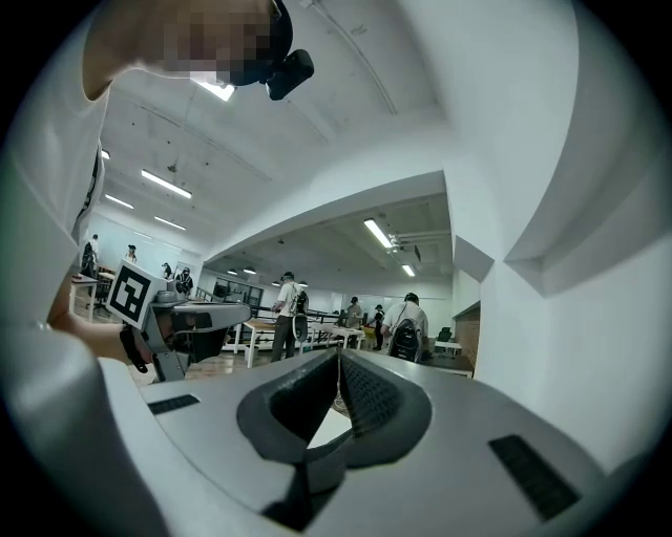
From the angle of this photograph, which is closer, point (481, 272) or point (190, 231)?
point (481, 272)

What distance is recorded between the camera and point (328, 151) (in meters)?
1.952

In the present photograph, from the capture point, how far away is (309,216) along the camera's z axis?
1826 millimetres

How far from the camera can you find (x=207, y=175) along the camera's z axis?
3.240 meters

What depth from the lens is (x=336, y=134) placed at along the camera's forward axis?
6.243ft

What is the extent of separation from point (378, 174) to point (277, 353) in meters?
3.220

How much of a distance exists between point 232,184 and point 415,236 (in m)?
4.788

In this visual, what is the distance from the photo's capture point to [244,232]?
313.0 cm

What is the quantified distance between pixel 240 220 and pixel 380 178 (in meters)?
3.774

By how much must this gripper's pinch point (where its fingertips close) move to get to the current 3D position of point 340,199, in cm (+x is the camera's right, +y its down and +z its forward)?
(5.6, -74.1, 135.7)

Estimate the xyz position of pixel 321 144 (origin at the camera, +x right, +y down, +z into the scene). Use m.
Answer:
(-0.225, -2.068, 2.188)

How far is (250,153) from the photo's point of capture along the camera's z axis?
2.517 metres

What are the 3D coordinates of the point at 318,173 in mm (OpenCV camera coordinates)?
(-224, -1283, 1900)

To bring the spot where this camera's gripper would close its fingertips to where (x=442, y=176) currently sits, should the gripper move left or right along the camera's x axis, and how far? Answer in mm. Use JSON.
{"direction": "right", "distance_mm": 788}

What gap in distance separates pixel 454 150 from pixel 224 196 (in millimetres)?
5598

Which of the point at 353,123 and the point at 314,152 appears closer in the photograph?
the point at 353,123

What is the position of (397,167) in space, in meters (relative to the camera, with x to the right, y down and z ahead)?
(0.517, -0.866, 1.142)

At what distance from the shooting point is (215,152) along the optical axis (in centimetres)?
254.7

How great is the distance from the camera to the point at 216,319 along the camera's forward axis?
0.548ft

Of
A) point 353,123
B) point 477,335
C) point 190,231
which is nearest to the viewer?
point 477,335

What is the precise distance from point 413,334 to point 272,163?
373.4 cm

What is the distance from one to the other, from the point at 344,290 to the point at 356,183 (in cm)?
543.7

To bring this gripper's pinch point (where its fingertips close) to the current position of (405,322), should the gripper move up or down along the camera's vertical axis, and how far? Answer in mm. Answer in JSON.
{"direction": "down", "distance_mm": 483}

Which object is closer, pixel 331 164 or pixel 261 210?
pixel 331 164

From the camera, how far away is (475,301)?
1.196m

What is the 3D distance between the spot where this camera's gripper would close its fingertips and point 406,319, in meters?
1.678

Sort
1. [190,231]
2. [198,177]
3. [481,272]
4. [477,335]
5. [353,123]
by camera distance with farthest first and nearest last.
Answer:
[190,231] → [198,177] → [353,123] → [477,335] → [481,272]
